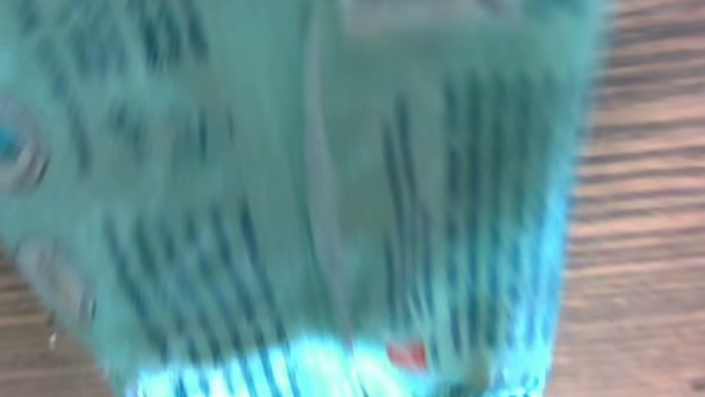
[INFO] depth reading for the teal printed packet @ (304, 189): 3.1 in
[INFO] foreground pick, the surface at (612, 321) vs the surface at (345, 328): The surface at (345, 328)
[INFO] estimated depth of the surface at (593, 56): 3.3 in
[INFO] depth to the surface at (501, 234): 3.5 in
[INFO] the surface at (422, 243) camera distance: 3.2 in
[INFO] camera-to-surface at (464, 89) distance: 3.1 in
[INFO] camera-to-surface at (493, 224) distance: 3.4 in
